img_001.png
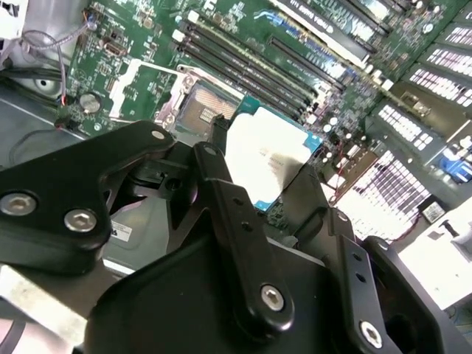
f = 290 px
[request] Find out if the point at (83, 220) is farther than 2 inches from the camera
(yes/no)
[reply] yes
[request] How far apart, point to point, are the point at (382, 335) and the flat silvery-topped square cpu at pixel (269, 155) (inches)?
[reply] roughly 3.6 inches
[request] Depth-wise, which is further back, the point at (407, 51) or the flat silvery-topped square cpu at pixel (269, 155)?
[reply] I think the point at (407, 51).
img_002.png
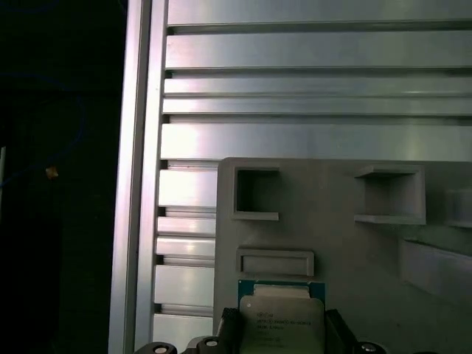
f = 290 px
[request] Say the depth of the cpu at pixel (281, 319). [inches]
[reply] Looks like 4.9 inches.
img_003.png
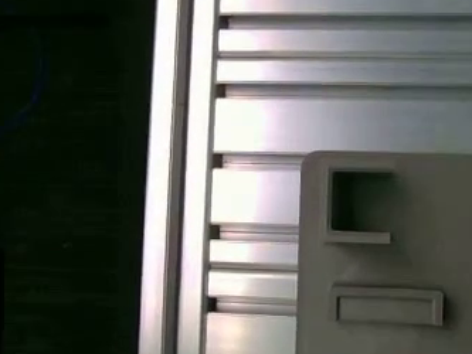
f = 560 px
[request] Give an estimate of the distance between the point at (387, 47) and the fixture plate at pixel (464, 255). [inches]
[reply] It's about 4.7 inches.
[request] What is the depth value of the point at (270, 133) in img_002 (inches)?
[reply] 9.4 inches.
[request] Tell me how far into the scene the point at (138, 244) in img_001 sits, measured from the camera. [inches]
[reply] It's 9.8 inches away.
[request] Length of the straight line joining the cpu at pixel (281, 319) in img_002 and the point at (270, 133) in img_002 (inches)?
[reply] Roughly 5.9 inches.
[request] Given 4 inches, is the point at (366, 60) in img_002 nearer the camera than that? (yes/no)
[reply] no
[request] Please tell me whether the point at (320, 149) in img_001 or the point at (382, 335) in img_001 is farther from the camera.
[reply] The point at (320, 149) in img_001 is further away.
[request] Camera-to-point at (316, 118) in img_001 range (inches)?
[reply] I'd estimate 12.1 inches.
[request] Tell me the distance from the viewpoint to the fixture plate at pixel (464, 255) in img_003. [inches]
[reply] I'd say 10.9 inches.
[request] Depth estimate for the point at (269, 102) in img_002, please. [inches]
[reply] I'd estimate 9.6 inches.
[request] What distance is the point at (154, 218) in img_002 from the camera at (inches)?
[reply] 9.6 inches from the camera.
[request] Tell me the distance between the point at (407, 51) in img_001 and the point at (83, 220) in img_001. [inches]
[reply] 12.4 inches
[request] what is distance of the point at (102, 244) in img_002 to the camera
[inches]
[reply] Close to 46.3 inches.
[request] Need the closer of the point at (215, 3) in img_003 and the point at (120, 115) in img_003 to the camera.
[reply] Going with the point at (215, 3) in img_003.
